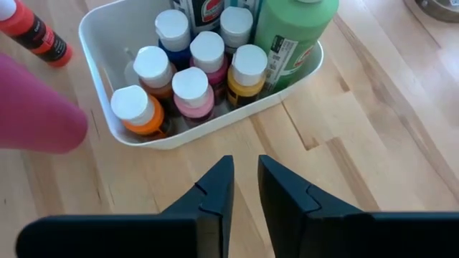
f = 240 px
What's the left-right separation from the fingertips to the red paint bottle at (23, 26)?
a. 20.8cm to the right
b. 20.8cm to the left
b. 20.8cm to the left
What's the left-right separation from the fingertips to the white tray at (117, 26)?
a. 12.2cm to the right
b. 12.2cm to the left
b. 12.2cm to the left
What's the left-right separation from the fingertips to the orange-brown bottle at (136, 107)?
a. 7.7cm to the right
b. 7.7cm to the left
b. 7.7cm to the left
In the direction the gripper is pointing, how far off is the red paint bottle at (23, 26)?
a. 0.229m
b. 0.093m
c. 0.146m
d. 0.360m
c. 0.146m
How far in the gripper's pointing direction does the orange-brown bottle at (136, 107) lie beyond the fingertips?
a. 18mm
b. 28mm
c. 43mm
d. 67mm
d. 67mm
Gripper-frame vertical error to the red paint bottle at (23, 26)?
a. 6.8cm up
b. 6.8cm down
a. 6.8cm up
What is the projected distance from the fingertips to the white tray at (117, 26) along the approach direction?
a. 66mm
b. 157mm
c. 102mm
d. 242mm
b. 157mm
